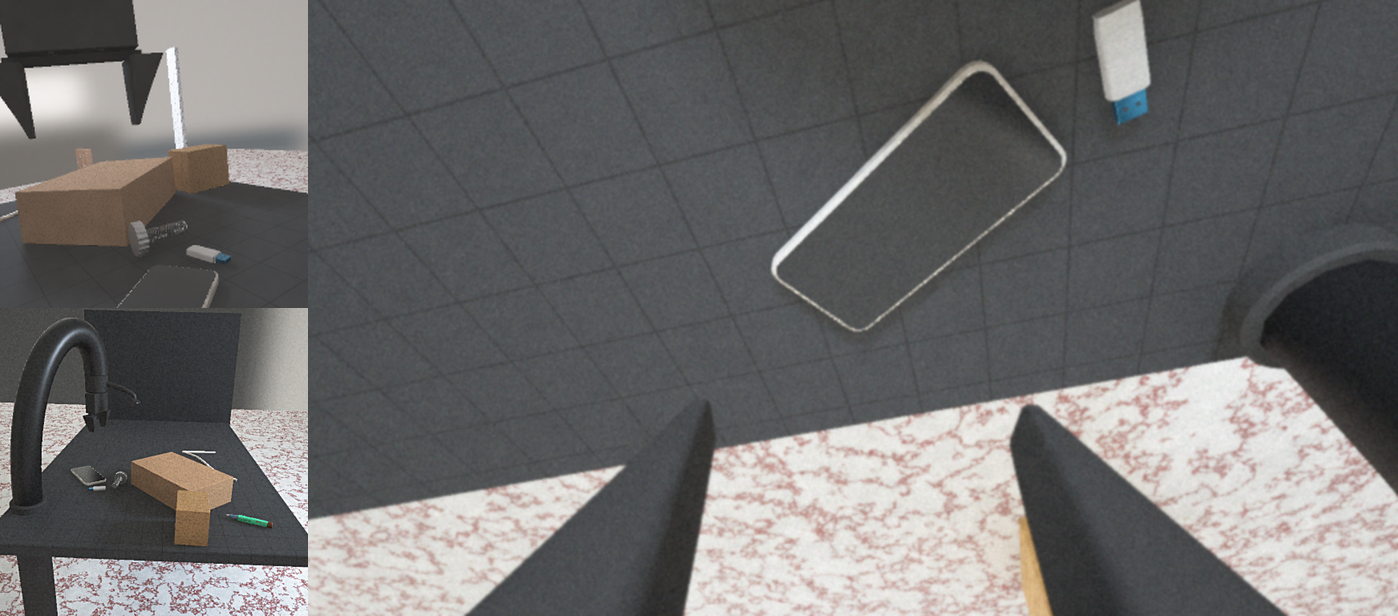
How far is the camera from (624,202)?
0.247m

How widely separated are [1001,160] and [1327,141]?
15.3 centimetres

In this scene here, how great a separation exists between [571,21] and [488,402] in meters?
0.251

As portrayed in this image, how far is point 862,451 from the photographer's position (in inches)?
56.53

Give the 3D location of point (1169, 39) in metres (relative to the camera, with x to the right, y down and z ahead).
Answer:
(0.129, -0.109, 0.214)

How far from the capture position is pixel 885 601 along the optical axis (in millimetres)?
2047

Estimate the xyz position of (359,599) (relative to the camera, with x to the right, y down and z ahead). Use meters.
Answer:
(-1.800, 1.065, 1.867)

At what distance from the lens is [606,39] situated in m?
0.202

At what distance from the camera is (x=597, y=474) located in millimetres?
1451

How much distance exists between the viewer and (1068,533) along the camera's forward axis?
10.0 centimetres

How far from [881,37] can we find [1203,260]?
21.1 cm

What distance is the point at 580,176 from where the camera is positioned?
0.238m

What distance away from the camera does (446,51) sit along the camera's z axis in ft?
0.663

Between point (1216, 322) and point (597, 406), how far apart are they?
38.6 cm

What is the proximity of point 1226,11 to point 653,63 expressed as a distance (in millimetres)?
229

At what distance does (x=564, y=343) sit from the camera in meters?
0.301

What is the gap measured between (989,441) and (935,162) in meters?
1.316

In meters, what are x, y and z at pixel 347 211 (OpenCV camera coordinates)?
(-0.242, -0.046, 0.243)
